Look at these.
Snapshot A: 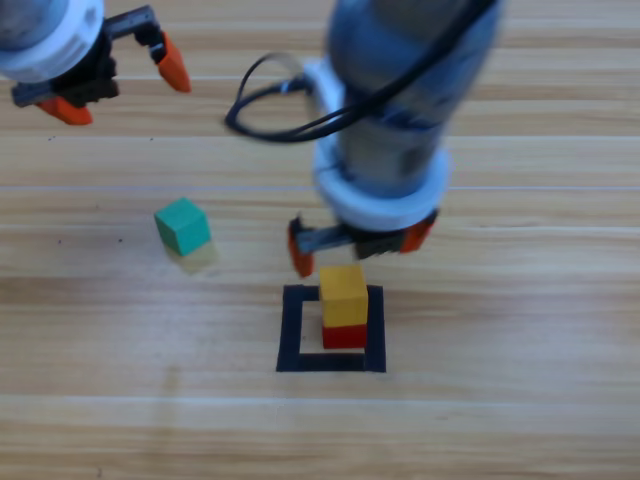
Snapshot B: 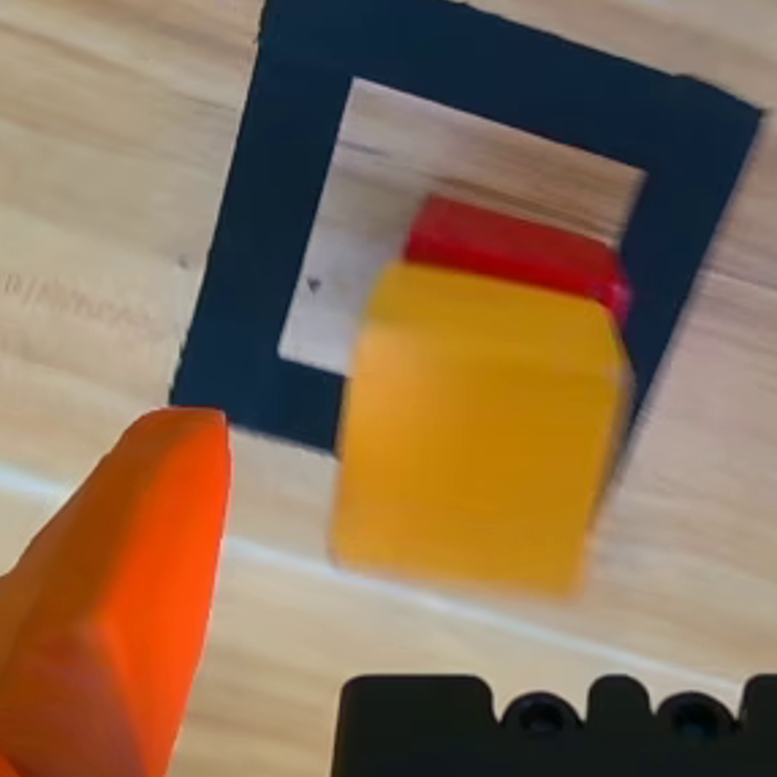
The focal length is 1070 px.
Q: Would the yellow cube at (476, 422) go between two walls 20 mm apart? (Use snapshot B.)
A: nope
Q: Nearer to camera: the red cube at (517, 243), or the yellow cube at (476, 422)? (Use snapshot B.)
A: yellow cube
